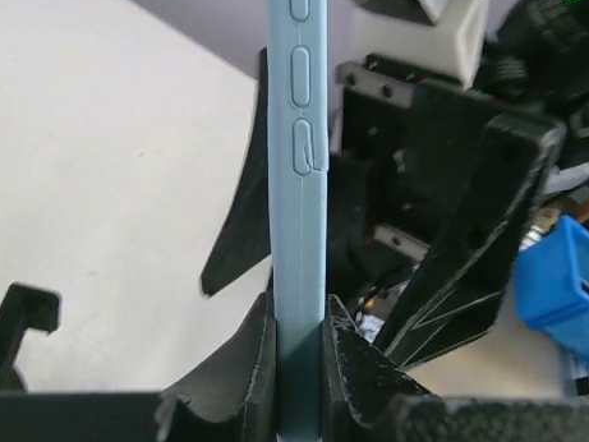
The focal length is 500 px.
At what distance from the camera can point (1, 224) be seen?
43.9 cm

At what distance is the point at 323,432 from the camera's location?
11.0 centimetres

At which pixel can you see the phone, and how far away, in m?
(297, 162), 0.112 m

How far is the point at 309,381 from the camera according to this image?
0.122m

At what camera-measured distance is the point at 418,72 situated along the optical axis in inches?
8.57

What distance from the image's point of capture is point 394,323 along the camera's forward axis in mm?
193

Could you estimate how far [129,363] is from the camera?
1.435 ft

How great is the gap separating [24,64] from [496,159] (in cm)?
51.8

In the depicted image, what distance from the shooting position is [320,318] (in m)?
0.122

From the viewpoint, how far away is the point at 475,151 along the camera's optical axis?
20.1cm

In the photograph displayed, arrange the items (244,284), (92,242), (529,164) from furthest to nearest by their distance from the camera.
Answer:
(244,284)
(92,242)
(529,164)

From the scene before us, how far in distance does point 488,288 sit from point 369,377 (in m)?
0.148

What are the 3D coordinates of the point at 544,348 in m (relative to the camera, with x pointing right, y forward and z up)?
(0.398, 0.771, -0.201)

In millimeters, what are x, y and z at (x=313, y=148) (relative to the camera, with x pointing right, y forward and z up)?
(4, 111, 16)

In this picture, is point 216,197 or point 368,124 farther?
point 216,197

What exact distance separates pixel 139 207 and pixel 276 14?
0.444m

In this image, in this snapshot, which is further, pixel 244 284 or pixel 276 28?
pixel 244 284

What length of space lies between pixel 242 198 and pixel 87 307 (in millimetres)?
266
